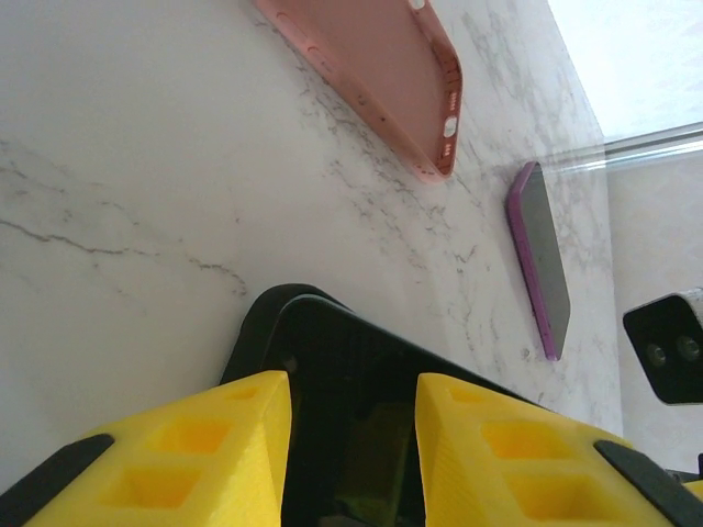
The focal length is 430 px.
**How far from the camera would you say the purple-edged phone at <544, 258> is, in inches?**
12.4 inches

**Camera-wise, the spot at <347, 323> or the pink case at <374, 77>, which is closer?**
the spot at <347, 323>

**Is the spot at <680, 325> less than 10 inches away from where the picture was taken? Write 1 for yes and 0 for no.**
1

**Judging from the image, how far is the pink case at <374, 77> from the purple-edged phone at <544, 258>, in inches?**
8.3 inches

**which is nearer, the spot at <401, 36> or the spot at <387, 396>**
the spot at <387, 396>

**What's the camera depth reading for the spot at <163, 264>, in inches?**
3.8 inches

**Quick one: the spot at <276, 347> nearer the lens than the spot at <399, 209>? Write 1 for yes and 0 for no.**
1

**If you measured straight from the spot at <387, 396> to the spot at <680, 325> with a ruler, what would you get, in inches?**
5.0 inches

